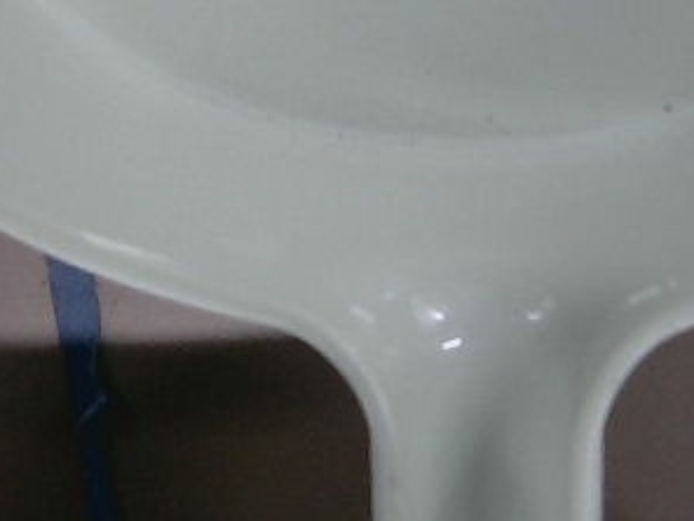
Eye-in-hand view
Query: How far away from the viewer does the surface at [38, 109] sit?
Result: About 18.2 centimeters
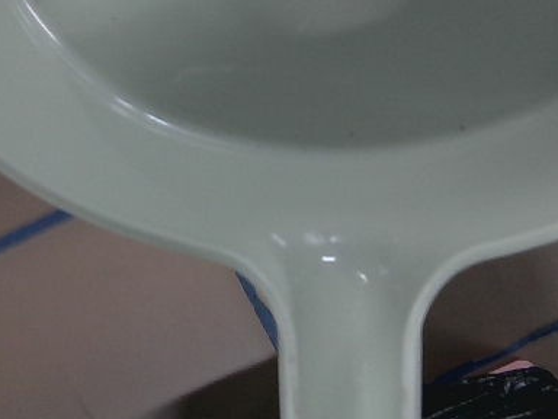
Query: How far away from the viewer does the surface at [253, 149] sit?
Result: About 19.0 centimeters
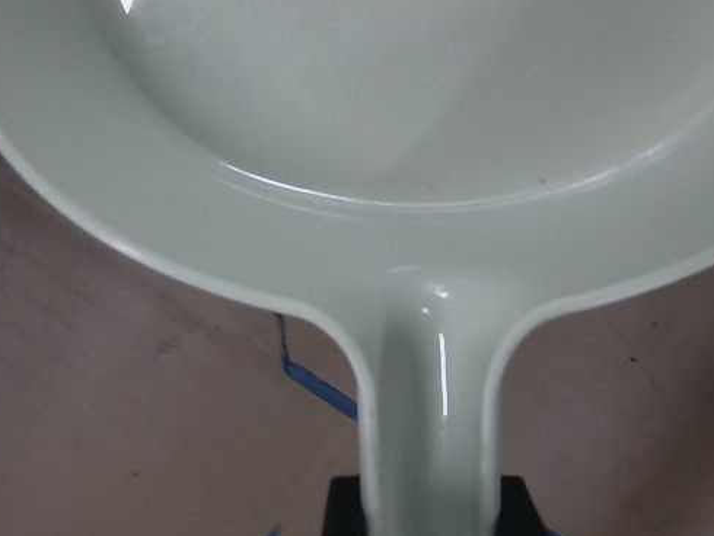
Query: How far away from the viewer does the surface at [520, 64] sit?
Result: About 18.6 centimeters
